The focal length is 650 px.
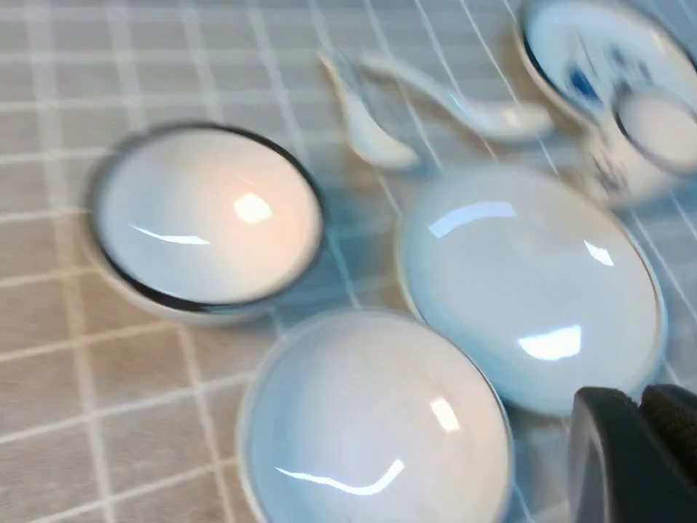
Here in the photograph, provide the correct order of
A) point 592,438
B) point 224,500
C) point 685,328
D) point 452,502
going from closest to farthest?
point 592,438 → point 224,500 → point 452,502 → point 685,328

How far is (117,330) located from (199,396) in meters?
0.052

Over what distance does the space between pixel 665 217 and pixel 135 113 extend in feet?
1.272

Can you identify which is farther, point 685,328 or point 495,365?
point 685,328

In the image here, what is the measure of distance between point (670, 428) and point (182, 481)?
0.250 meters

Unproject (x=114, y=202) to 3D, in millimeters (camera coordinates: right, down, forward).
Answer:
(-110, -28, 314)

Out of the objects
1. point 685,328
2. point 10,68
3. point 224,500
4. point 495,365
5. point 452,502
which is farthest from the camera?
point 685,328

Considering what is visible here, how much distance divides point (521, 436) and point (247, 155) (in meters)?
0.215

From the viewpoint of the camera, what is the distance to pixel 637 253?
0.439 metres

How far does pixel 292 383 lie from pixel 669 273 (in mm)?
294

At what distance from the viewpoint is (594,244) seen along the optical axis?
1.460 ft

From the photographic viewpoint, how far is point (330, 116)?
1.484ft

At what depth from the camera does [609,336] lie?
1.328 ft

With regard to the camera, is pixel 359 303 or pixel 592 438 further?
pixel 359 303

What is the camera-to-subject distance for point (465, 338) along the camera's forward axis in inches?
14.77

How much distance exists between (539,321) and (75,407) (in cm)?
26.0

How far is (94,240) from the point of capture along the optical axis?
29.5 centimetres

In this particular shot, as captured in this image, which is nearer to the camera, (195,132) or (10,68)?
(195,132)

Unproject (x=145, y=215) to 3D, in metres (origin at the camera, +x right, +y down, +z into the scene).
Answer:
(-0.101, -0.023, 0.334)

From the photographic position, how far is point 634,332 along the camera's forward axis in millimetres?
408

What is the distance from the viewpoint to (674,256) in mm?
477

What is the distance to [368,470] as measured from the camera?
1.072 feet

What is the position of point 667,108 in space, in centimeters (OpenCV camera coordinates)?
(22.0, -10.6, 44.8)
